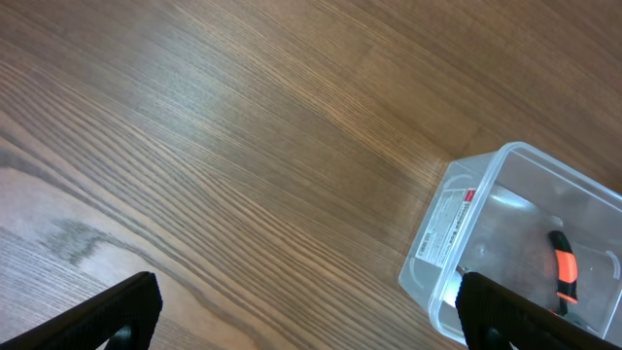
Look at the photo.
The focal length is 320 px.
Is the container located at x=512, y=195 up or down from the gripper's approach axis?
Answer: Go down.
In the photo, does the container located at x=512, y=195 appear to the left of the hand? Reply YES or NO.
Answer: NO
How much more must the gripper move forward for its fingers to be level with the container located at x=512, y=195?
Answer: 10.3in in the pointing direction.
